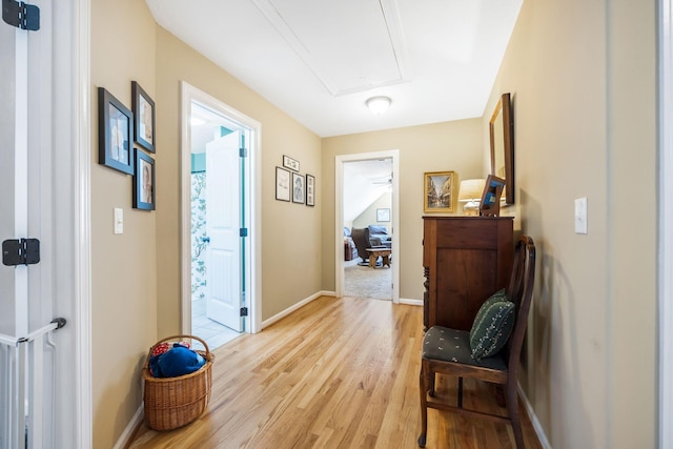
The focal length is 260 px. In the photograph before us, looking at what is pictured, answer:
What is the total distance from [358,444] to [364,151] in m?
3.46

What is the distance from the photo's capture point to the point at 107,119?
122 cm

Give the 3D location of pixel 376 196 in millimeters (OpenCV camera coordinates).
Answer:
(1401, -983, 9109)

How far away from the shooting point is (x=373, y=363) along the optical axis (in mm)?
2158

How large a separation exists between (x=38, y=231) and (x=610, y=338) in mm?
2017

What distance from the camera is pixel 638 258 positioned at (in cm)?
73

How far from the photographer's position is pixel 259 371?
204 centimetres

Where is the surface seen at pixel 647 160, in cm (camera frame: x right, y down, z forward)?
(84, -17, 71)

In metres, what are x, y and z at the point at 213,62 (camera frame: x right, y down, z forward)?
(-1.05, -1.38, 2.25)

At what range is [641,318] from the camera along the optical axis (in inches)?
28.2

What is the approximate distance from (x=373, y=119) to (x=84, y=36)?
2.98 m

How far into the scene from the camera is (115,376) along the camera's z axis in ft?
4.31

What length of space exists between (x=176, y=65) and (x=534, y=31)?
2.33 metres

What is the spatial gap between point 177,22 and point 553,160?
2431mm

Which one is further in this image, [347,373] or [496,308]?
[347,373]

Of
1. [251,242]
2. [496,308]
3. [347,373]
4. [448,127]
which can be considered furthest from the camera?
[448,127]

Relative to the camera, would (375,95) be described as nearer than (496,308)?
No

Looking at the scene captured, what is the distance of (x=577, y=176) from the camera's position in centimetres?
103

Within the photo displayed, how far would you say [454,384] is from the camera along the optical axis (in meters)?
1.86

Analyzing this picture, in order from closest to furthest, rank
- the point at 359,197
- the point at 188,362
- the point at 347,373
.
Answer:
the point at 188,362
the point at 347,373
the point at 359,197

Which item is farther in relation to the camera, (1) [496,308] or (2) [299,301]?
(2) [299,301]

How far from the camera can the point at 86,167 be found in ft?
3.49

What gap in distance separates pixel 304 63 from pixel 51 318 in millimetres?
2322
